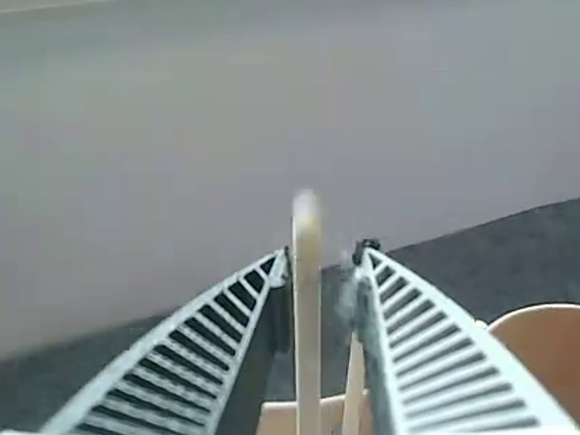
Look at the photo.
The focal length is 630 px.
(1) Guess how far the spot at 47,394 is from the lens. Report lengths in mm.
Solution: Maybe 422 mm.
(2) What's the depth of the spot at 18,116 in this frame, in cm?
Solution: Around 34.7 cm.
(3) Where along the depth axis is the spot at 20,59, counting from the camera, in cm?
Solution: It's roughly 32.8 cm from the lens.
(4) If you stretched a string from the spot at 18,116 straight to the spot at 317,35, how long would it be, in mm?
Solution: Roughly 177 mm.
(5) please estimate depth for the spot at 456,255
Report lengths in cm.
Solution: 51.1 cm, roughly.
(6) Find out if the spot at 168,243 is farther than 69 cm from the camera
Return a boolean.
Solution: False
